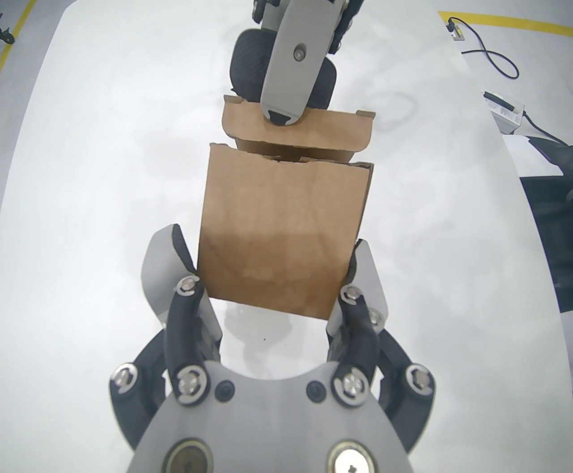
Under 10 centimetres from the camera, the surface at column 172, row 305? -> Yes.
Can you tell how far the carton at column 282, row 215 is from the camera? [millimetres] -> That's 104 millimetres.
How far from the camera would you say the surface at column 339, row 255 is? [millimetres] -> 105 millimetres or so.
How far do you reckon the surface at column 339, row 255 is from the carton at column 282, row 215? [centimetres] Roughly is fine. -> Looks like 3 centimetres.
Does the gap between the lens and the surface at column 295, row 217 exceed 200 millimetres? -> No.
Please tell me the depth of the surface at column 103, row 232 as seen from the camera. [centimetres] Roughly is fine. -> It's roughly 21 centimetres from the lens.
